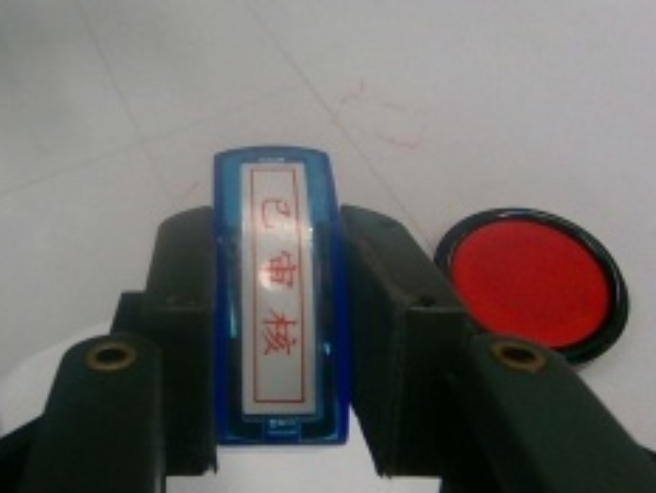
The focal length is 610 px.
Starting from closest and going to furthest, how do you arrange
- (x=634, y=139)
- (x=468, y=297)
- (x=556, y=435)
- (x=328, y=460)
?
(x=556, y=435), (x=328, y=460), (x=468, y=297), (x=634, y=139)

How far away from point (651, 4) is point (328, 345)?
35.9 centimetres

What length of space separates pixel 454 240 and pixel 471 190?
0.04 meters

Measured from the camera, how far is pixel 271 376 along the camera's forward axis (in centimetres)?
8.6

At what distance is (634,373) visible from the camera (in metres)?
0.24

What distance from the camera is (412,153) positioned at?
299mm

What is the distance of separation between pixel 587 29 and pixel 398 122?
0.410 ft

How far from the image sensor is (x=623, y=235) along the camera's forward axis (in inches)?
10.93

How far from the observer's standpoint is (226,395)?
85mm

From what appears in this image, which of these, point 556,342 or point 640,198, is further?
point 640,198

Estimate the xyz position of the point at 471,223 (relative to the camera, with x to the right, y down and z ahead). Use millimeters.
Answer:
(56, -9, 261)

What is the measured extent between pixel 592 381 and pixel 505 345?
181mm

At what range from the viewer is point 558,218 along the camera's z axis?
0.859ft

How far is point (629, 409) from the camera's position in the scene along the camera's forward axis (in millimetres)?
235

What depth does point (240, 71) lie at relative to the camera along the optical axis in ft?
1.07

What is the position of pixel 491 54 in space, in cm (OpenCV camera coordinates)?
(8.4, -10.2, 33.9)

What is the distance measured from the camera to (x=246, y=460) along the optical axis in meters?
0.21

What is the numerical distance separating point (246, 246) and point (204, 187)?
201 mm

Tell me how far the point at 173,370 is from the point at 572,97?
297mm

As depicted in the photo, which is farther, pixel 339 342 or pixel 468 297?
pixel 468 297

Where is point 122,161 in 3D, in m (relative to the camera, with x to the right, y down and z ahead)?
(-0.101, -0.042, 0.289)

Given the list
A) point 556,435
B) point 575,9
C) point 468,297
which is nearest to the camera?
point 556,435
